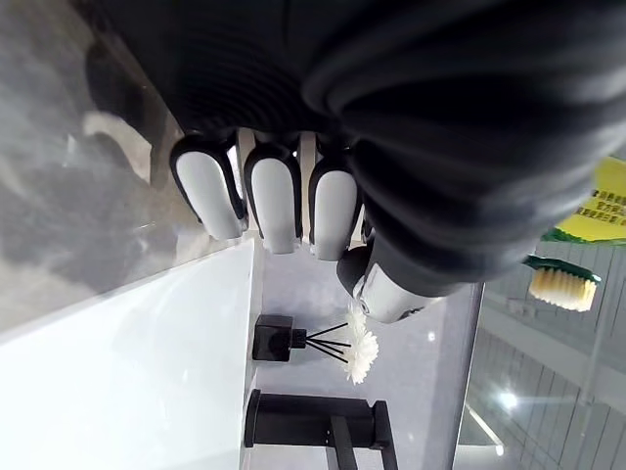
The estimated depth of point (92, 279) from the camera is 0.101 meters.
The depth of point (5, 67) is 0.062 meters.
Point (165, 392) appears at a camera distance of 0.115 meters.
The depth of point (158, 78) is 0.071 meters.
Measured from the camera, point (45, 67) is 0.071 meters away.
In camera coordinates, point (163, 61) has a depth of 0.066 meters.
